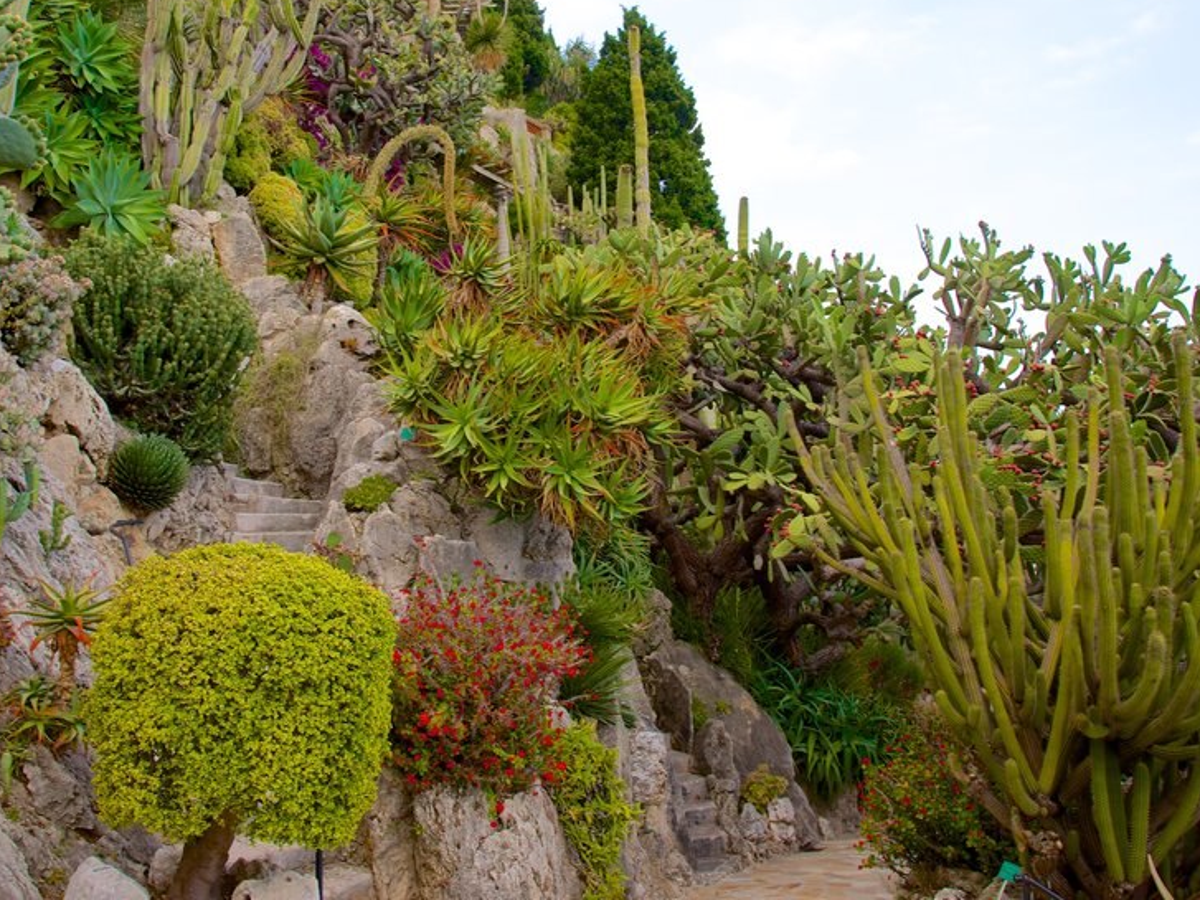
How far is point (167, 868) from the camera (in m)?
6.402
